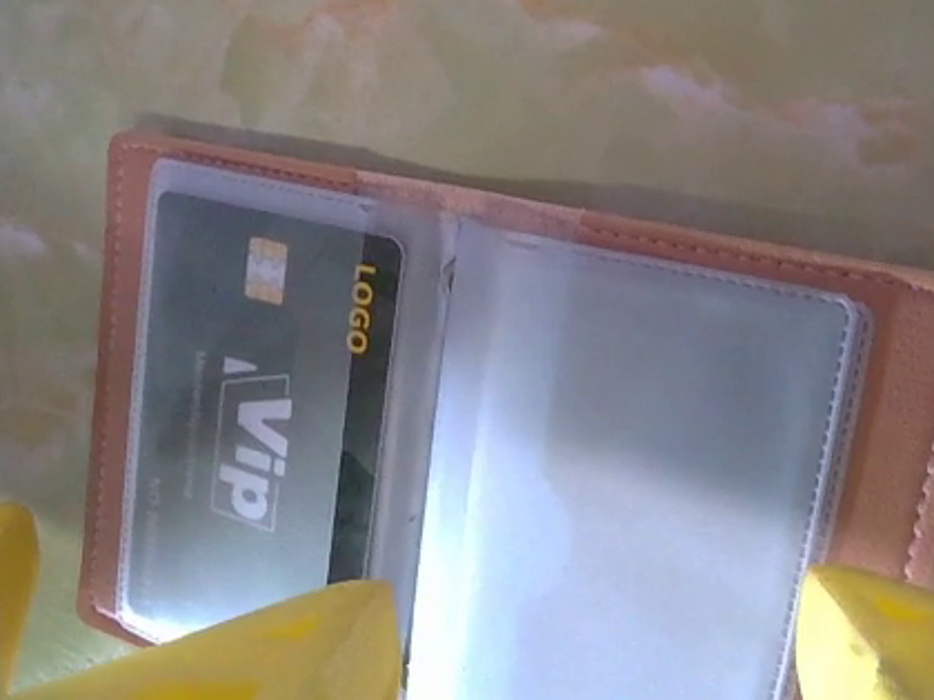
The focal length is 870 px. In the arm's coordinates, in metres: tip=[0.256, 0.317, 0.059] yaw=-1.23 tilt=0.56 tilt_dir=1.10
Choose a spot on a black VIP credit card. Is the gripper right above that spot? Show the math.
Black VIP credit card: at (252, 407)
Going straight down, the gripper lands at: (706, 500)
Offset right in the image ≈ -0.084 m
Offset up in the image ≈ 0.011 m
Image right, in the arm's axes = (cos(yaw), sin(yaw)) = (cos(-1.23), sin(-1.23)) = (0.334, -0.942)
Image up, in the arm's axes = (-sin(yaw), cos(yaw)) = (0.942, 0.334)
Move = offset right × image right + offset up × image up = -0.084 × (0.334, -0.942) + 0.011 × (0.942, 0.334) = (-0.018, 0.083) m
Target = tip + move = (0.256, 0.317) + (-0.018, 0.083) = (0.238, 0.400) m
Length of the move = √((-0.018)² + 0.083²) = 0.085 m
Lined up (within 0.02 m)? 0.085 ≥ 0.02, so no
